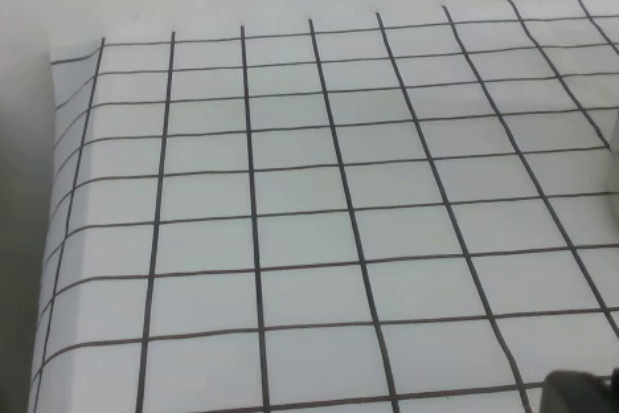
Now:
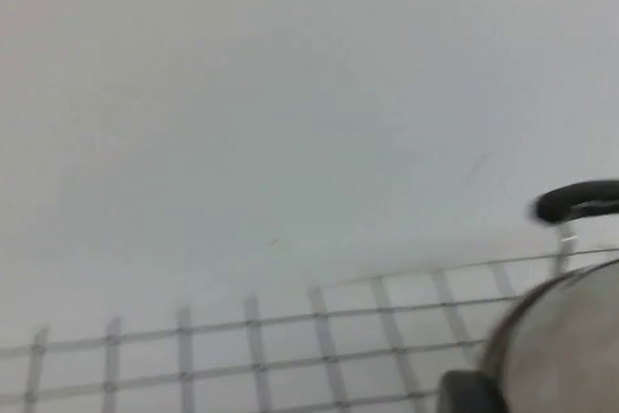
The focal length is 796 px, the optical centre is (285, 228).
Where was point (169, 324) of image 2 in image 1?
[302, 29]
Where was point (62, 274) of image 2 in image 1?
out of view
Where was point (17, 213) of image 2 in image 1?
out of view
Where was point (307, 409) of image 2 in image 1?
[443, 83]
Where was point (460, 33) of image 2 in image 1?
out of view
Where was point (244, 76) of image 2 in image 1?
out of view
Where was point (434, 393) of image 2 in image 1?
[574, 75]
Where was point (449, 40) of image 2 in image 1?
out of view
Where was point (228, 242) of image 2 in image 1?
out of view
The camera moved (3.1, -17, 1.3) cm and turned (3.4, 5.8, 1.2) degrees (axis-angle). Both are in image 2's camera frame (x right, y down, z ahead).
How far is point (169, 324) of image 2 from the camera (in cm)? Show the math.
Same point in image 1: (302, 29)
Lens distortion: small
With the camera's turn undone = (302, 29) rotated by (-3.4, -5.8, -1.2) degrees = (218, 79)
Parallax in y = 79 - 324 = -245 px
Pixels from centre = 79 - 228 = -149 px
Depth = (focal length · move down - pixels from centre · move ahead) / parallax = (796 · (-17) - (-149) · 1.3) / (-245) = (-13532 - (-193.7)) / (-245) = -13338.3 / (-245) = 54.4 cm
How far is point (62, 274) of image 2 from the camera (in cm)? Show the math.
Same point in image 1: out of view, so can't triangulate
Estimated depth ≈ 50.5 cm
